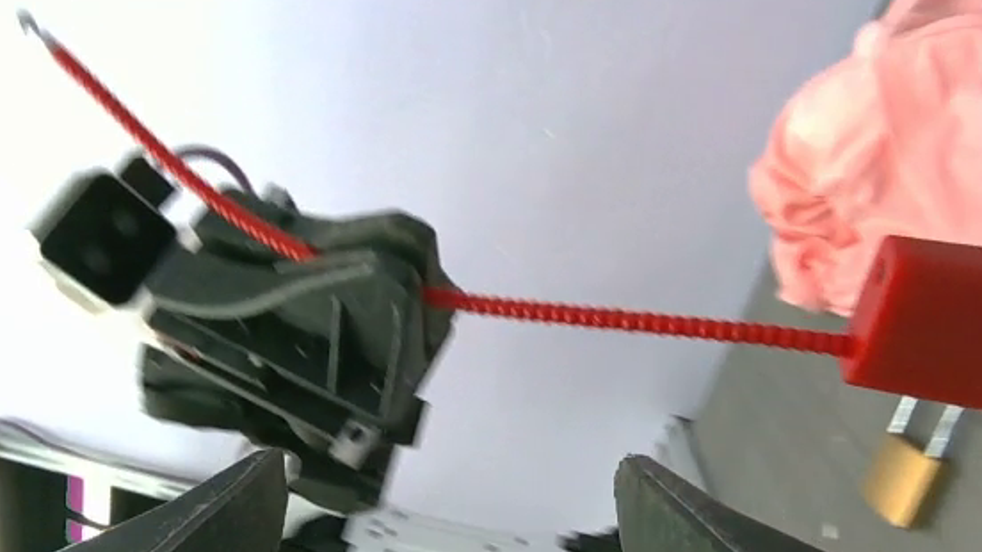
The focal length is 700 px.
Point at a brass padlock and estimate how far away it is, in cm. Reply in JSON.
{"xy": [906, 470], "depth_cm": 41.0}
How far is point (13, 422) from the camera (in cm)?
100.3
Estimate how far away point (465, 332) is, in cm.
87.0
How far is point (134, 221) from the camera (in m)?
0.274
